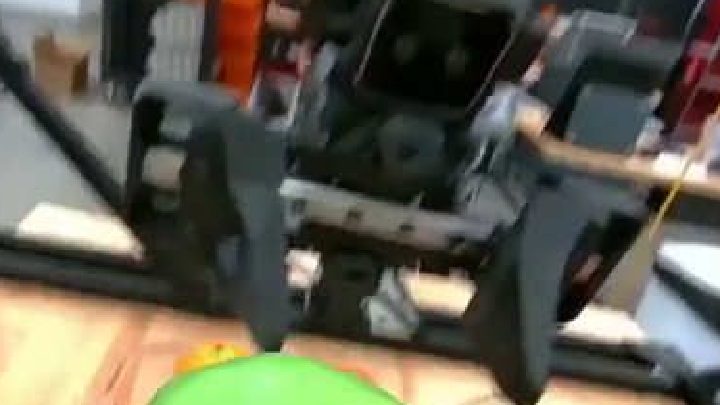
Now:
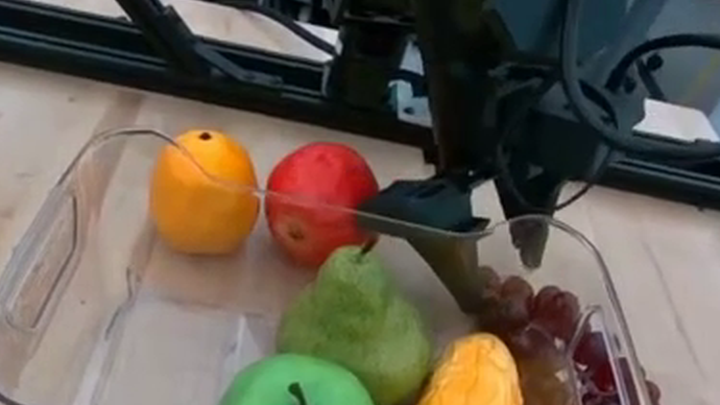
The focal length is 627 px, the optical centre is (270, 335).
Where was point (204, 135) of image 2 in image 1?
[218, 345]
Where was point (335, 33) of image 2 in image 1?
[314, 260]
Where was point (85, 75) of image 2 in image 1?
[100, 298]
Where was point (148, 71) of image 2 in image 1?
[156, 294]
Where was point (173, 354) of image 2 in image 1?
out of view
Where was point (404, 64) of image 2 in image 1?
[374, 284]
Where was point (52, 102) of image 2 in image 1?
[73, 321]
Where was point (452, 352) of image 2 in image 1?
out of view
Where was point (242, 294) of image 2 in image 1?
out of view
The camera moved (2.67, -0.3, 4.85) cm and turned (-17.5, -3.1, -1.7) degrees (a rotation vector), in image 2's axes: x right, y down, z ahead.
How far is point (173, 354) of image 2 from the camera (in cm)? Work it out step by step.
Same point in image 1: out of view, so can't triangulate
Depth ≈ 35.3 cm
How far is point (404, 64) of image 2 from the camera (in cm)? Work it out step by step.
Same point in image 1: (374, 284)
Lens distortion: small
With the camera's turn undone = (374, 284) rotated by (17.5, 3.1, 1.7) degrees = (423, 82)
Parallax in x = 423 - 404 = 19 px
Pixels from centre = 423 - 270 = 153 px
Depth = (focal length × move right - pixels from centre × move ahead) / parallax = (627 × 2.67 - 153 × 4.85) / 19 = (1674.09 - 742.05) / 19 = 932.04 / 19 = 49.1 cm
